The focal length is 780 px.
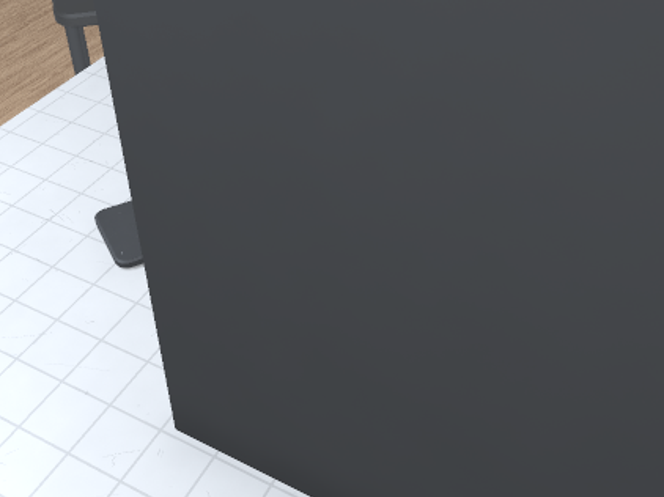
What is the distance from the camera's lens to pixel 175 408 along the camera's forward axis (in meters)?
0.47

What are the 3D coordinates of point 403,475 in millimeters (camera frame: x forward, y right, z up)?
(401, 36, -116)

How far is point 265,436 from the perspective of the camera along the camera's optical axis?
17.48 inches

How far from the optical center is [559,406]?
0.32m

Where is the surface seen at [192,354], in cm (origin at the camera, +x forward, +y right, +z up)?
(42.6, -7.7, -5.8)

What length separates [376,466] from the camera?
0.41 meters

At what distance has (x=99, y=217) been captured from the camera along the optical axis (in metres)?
0.63

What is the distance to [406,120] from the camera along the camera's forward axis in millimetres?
263

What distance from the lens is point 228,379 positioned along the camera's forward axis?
0.42 m

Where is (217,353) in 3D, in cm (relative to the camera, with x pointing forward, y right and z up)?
(41.3, -6.1, -5.5)

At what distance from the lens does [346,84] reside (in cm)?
26.5

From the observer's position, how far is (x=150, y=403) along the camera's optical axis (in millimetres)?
507
